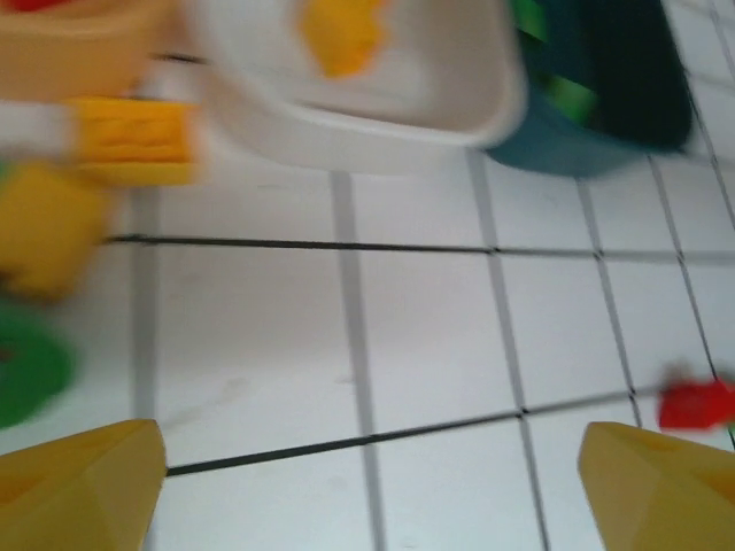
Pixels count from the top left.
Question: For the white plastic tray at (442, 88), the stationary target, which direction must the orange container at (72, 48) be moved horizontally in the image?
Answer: right

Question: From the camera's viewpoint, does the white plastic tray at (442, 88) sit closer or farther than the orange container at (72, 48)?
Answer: farther

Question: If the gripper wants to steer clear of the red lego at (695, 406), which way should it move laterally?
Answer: left

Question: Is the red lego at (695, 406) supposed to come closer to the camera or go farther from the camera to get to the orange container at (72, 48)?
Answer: closer

